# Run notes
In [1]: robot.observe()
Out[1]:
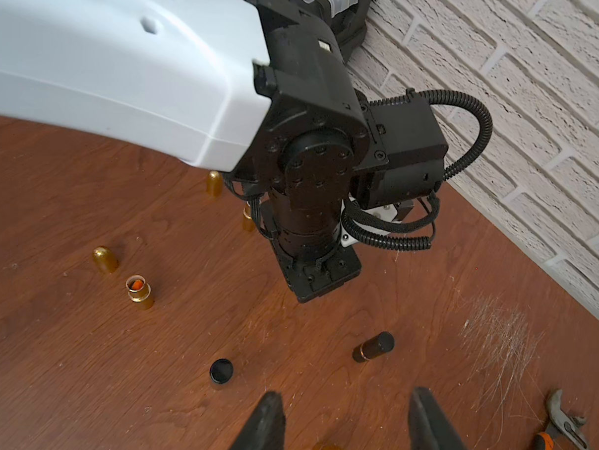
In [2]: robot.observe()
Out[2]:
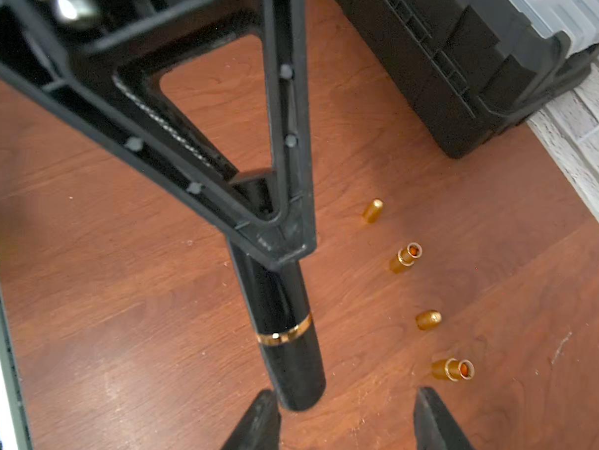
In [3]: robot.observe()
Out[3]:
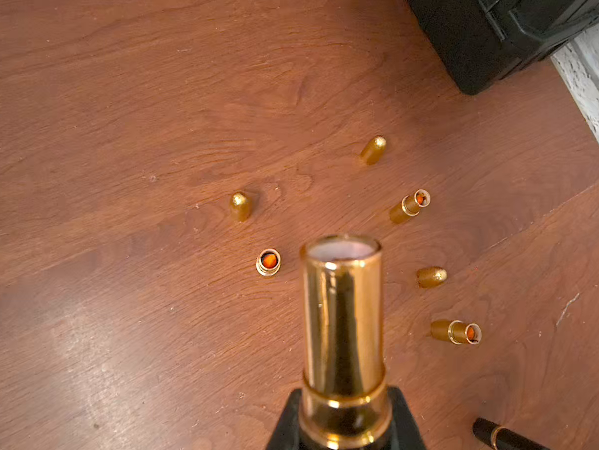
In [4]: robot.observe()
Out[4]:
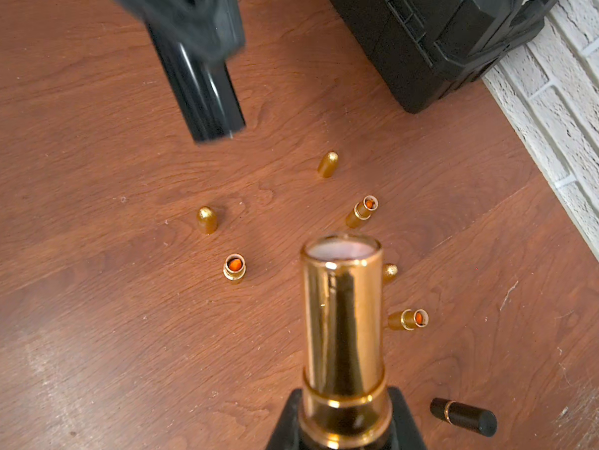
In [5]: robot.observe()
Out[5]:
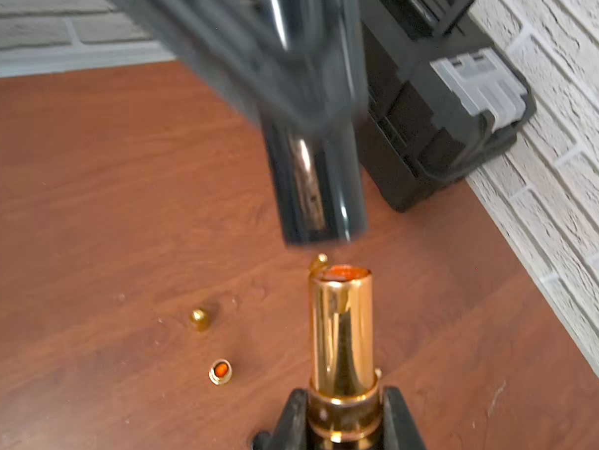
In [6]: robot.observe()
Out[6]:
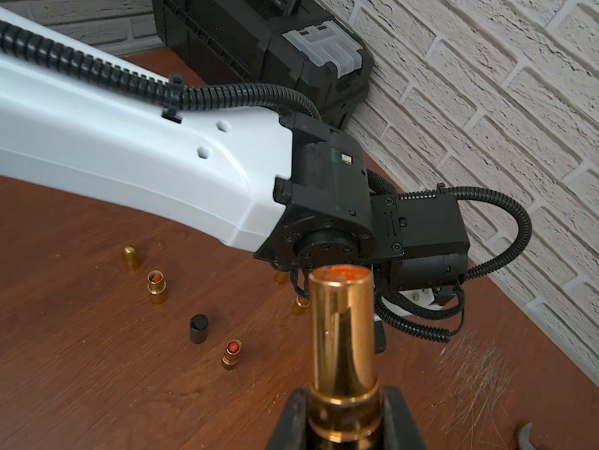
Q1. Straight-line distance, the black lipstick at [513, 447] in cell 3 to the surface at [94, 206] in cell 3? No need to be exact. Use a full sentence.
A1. The actual distance between the black lipstick at [513, 447] in cell 3 and the surface at [94, 206] in cell 3 is close to 402 mm.

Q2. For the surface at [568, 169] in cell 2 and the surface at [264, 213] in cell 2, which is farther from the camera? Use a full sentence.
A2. Of the two, the surface at [568, 169] in cell 2 and the surface at [264, 213] in cell 2, the farther is the surface at [568, 169] in cell 2.

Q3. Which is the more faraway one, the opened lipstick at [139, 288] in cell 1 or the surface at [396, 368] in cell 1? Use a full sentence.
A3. Between the opened lipstick at [139, 288] in cell 1 and the surface at [396, 368] in cell 1, the one lying at greater depth is the surface at [396, 368] in cell 1.

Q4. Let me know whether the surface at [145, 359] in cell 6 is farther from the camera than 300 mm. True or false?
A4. true

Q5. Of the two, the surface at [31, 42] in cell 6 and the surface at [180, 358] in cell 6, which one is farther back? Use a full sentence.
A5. When the surface at [31, 42] in cell 6 and the surface at [180, 358] in cell 6 are compared by camera distance, the farther is the surface at [180, 358] in cell 6.

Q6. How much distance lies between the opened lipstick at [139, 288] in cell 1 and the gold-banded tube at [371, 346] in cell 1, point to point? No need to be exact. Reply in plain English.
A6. Straight-line distance, the opened lipstick at [139, 288] in cell 1 to the gold-banded tube at [371, 346] in cell 1: 245 mm.

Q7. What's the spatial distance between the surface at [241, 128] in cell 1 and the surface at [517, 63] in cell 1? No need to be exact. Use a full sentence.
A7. The surface at [241, 128] in cell 1 and the surface at [517, 63] in cell 1 are 485 mm apart.

